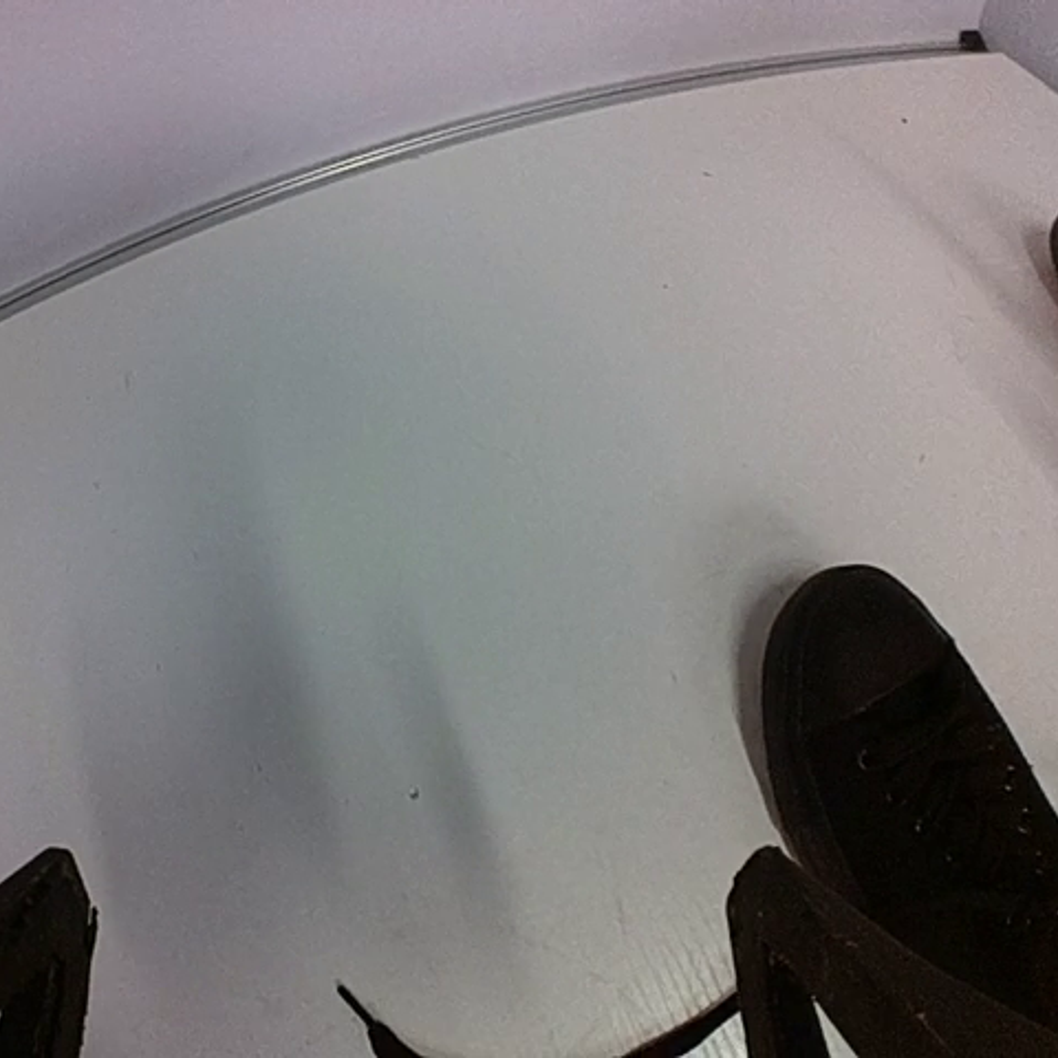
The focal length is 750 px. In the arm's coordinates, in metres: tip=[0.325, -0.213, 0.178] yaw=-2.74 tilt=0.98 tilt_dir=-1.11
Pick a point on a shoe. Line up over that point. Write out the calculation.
Shoe: at (913, 805)
Going straight down, the gripper lands at: (468, 910)
Error right in the image ~ 0.153 m
Error up in the image ~ 0.015 m
Image right, in the arm's axes = (cos(yaw), sin(yaw)) = (cos(-2.74), sin(-2.74)) = (-0.920, -0.391)
Image up, in the arm's axes = (-sin(yaw), cos(yaw)) = (0.391, -0.920)
Move = error right * image right + error up * image up = 0.153 * (-0.920, -0.391) + 0.015 * (0.391, -0.920) = (-0.135, -0.074) m
New position = tip + move = (0.325, -0.213) + (-0.135, -0.074) = (0.190, -0.287) m
Distance to move = sqrt((-0.135)**2 + (-0.074)**2) = 0.154 m
Already lined up (within 0.02 m)? 0.154 >= 0.02, so no
